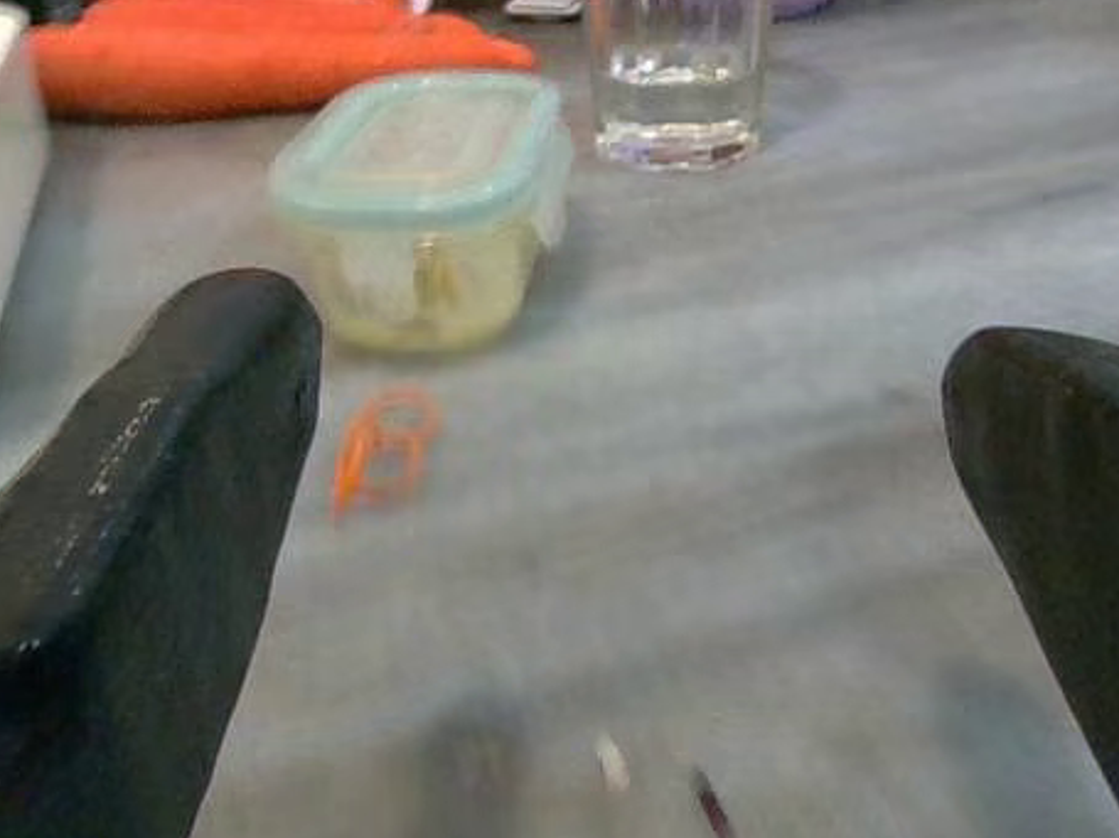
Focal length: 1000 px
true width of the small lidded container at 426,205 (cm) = 7.0
